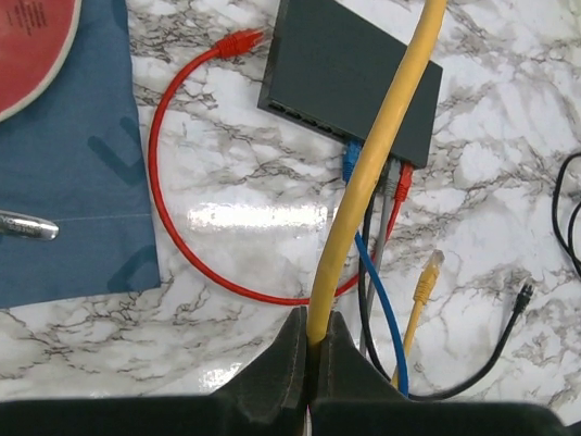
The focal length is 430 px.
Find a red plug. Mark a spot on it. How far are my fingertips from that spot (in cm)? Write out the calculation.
Where the fingertips would meet: pixel (322, 319), depth ≈ 14.9 cm
Red plug: pixel (240, 42), depth ≈ 31.0 cm
Ahead = object depth - fingertip depth = 31.0 - 14.9 = 16.1 cm
Right of the fingertips ≈ -6.7 cm
Down from the fingertips ≈ -18.2 cm
Straight-line distance = sqrt(ahead^2 + right^2 + down^2) = sqrt(16.1^2 + (-6.7)^2 + (-18.2)^2) = 25.2 cm
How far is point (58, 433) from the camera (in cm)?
3.2
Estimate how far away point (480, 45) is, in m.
0.464
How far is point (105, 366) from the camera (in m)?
0.277
